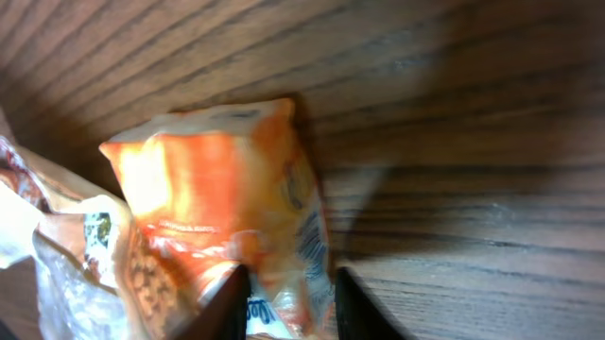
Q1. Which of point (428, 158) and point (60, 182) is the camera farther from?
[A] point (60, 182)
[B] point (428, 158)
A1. A

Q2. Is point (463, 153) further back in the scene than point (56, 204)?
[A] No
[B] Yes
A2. A

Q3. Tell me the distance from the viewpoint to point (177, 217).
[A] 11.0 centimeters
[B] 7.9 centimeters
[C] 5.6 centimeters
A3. B

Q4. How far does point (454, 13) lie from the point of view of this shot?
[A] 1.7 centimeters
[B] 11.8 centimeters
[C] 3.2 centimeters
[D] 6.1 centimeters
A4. D

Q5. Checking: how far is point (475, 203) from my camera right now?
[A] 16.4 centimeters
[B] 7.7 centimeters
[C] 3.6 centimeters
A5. B

